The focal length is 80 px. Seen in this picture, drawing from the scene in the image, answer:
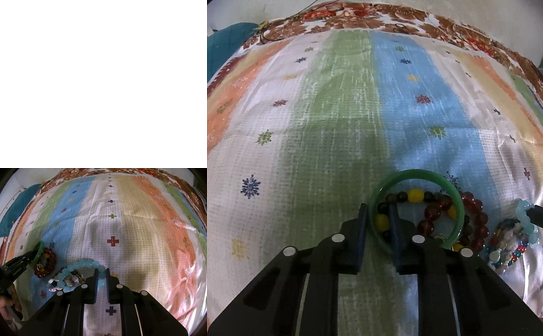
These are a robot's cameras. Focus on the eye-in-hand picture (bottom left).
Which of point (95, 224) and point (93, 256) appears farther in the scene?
point (95, 224)

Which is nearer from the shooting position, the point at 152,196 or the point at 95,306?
the point at 95,306

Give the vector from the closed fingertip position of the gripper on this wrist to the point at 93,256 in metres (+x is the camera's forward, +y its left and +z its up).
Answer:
(0.001, 0.018, 0.029)

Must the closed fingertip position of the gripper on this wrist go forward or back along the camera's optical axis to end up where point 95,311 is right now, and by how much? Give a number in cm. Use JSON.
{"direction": "back", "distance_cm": 3.0}

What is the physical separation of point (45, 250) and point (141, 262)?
196mm

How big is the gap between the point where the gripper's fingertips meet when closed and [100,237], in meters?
0.07

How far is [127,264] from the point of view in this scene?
0.12m

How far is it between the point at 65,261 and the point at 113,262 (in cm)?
8.8

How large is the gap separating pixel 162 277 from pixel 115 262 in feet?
0.29

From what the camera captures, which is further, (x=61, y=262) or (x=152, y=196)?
(x=152, y=196)

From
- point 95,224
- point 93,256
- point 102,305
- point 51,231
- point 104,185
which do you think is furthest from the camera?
point 104,185

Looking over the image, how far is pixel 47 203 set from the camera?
0.795ft

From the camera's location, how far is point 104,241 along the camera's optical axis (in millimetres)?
136

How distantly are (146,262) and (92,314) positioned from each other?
4.74 inches

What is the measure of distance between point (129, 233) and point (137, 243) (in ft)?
0.08

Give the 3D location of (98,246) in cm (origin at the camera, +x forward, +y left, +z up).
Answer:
(13.4, 0.9, 1.1)

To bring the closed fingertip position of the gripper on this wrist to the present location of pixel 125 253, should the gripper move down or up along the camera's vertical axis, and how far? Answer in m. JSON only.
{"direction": "up", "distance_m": 0.035}

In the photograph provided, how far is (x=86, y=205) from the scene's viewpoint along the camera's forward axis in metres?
0.18

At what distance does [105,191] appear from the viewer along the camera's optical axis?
0.650 feet

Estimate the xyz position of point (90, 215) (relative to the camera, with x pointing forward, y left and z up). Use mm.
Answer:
(163, 30, 84)

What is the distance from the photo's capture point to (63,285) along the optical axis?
110 mm

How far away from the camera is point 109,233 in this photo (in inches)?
5.46

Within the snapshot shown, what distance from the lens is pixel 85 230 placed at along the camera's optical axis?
150 mm

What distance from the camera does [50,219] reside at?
0.631 feet

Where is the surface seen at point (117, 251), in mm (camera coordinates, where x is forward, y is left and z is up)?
(127, -22, 2)

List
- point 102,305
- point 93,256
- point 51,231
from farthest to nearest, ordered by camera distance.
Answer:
point 51,231, point 93,256, point 102,305

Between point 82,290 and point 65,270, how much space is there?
0.07 m
